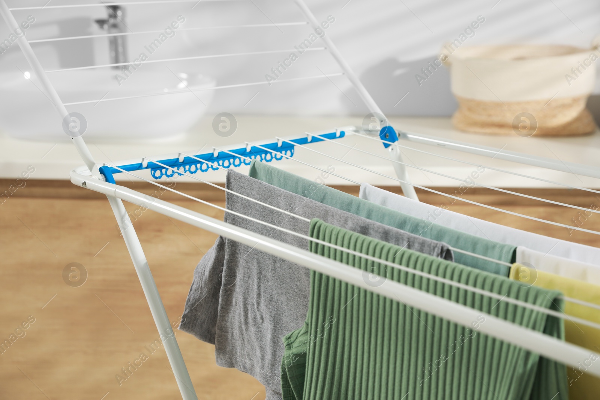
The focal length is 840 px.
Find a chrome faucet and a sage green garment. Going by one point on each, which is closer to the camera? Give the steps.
Chrome faucet: at (116, 39), depth ≈ 230.7 cm
Sage green garment: at (390, 217), depth ≈ 119.8 cm
Comparison: 119.8 < 230.7
Closer: sage green garment
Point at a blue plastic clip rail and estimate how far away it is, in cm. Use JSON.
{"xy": [218, 158], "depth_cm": 145.1}
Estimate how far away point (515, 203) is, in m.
1.987
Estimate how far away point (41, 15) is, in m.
2.345
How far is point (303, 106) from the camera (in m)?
2.490
